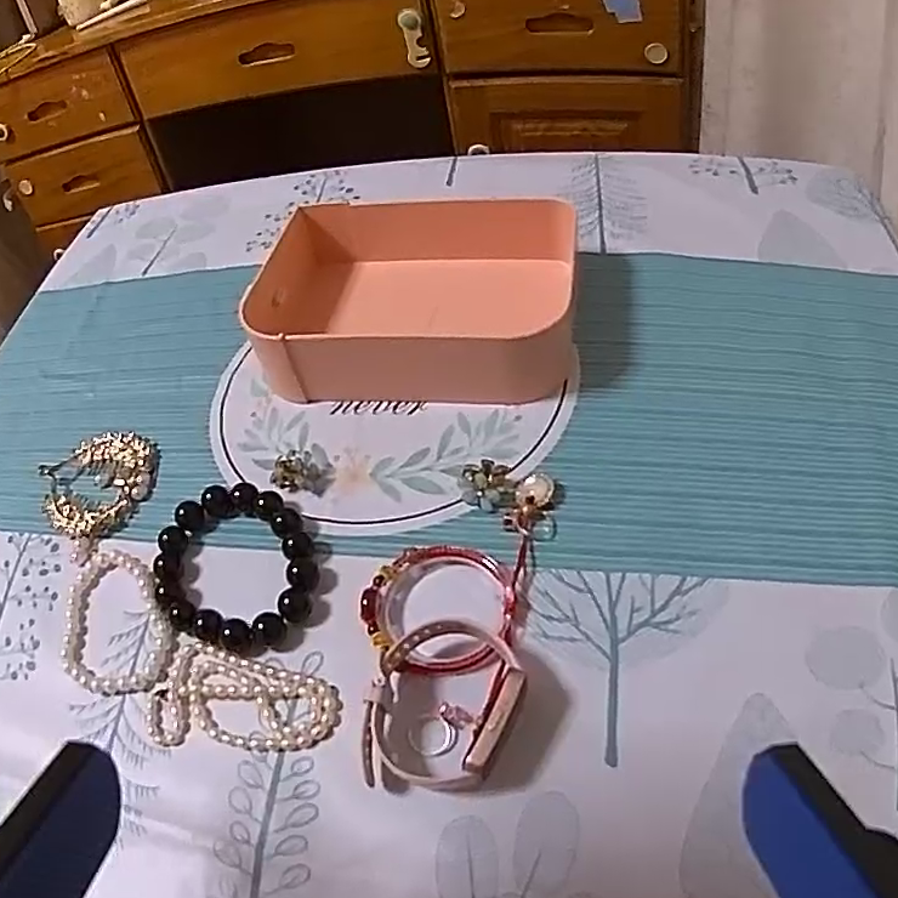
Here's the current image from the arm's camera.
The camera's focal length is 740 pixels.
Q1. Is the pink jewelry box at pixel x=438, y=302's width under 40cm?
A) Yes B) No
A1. A

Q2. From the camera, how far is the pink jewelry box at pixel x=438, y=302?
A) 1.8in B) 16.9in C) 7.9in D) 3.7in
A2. B

